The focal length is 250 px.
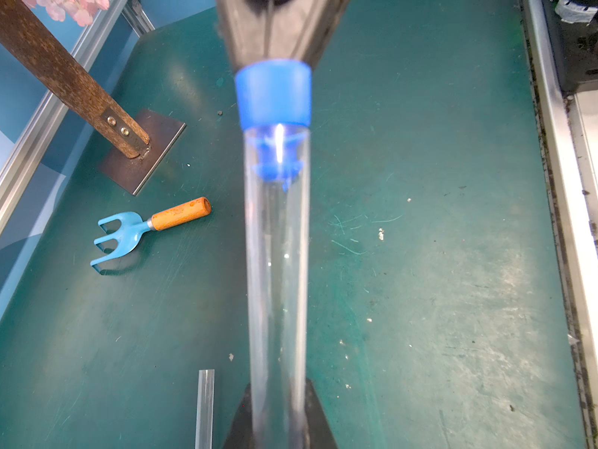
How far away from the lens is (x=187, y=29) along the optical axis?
0.536 m

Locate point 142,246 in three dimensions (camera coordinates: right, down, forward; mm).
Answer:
(-216, 29, 327)

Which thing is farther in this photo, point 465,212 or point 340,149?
point 340,149

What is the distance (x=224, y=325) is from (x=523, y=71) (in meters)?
0.389

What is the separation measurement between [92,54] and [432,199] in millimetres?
581

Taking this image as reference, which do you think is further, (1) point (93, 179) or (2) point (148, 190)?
(1) point (93, 179)

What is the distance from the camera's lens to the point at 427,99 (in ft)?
0.993

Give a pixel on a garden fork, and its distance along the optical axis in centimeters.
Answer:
[138, 229], 31.2 centimeters

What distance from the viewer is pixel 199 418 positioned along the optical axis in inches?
8.66

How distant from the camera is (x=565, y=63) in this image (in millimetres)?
265

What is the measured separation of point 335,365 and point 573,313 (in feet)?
0.571

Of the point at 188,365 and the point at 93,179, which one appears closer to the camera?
the point at 188,365

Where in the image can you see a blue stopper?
(273,92)

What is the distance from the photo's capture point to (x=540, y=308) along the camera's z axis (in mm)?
200

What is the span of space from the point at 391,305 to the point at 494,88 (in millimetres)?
238

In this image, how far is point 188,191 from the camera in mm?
344

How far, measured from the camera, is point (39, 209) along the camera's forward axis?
39.5cm

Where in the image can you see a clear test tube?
(277, 272)

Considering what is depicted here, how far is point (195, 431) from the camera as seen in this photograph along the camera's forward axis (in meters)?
0.218

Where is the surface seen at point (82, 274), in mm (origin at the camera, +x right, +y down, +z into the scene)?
(-319, 68, 337)
